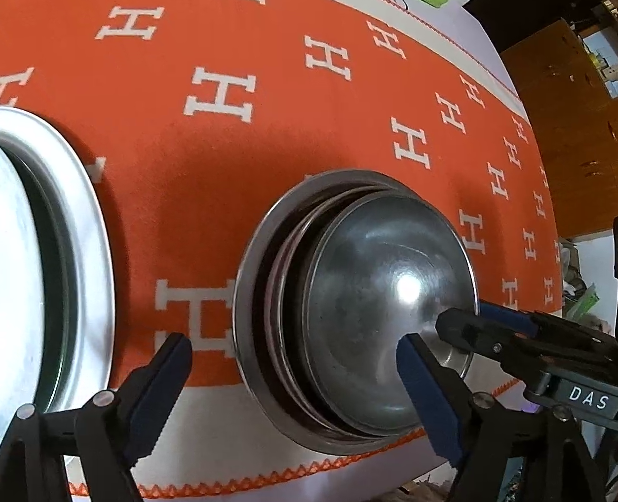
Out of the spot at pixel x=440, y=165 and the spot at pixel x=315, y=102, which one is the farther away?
The spot at pixel x=440, y=165
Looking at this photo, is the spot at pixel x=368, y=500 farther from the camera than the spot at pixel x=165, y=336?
Yes
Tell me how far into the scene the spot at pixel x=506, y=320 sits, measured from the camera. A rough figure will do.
0.16 metres
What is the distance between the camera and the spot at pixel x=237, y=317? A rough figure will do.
0.12 metres
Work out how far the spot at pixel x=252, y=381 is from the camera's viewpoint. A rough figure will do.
0.11 metres
